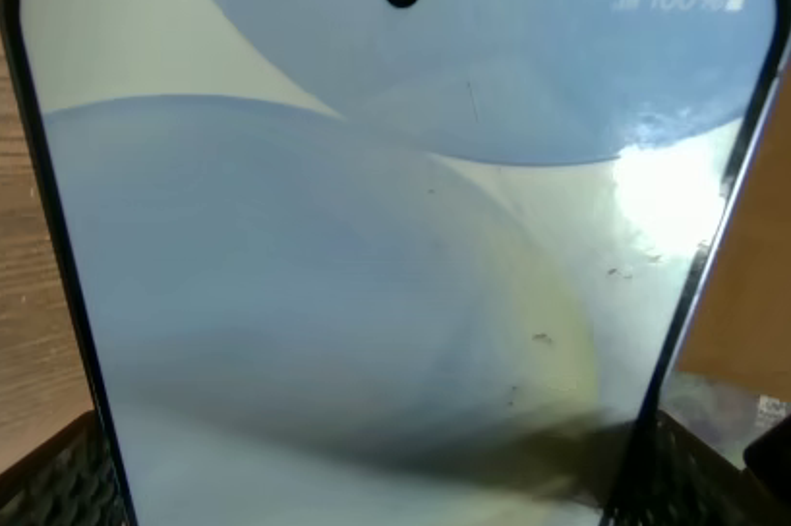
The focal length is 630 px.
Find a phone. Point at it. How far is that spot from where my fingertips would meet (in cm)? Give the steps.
Where the fingertips would meet: at (341, 447), depth ≈ 9.5 cm
Phone: at (391, 128), depth ≈ 6.4 cm
Ahead = object depth − fingertip depth = 6.4 − 9.5 = -3.1 cm
Right of the fingertips ≈ 0.5 cm
Down from the fingertips ≈ -4.4 cm
Total distance = √(ahead² + right² + down²) = √((-3.1)² + 0.5² + (-4.4)²) = 5.4 cm
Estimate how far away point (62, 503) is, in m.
0.076
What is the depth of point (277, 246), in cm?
7.1
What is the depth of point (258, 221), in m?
0.069
